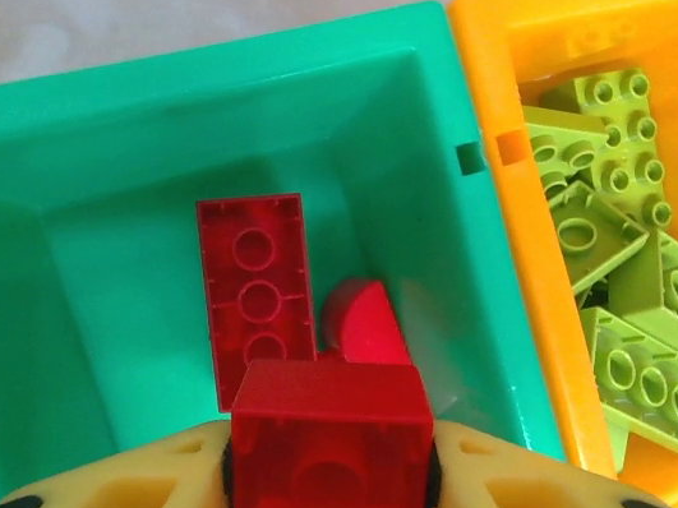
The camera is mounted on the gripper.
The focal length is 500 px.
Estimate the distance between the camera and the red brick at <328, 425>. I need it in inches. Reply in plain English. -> I'd estimate 2.9 inches.
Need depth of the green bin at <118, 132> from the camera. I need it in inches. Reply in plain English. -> Looks like 4.0 inches.
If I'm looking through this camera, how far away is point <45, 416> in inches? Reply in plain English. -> Point <45, 416> sits about 4.4 inches away.
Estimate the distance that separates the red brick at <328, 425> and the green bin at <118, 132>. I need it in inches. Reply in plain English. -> approx 2.8 inches
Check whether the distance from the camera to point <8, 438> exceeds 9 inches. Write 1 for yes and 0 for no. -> 0
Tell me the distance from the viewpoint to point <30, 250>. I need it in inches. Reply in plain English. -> Close to 5.4 inches.
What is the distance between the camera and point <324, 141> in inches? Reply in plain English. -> Estimated at 7.0 inches.
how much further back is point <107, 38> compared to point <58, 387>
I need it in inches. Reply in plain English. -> By about 1.5 inches.
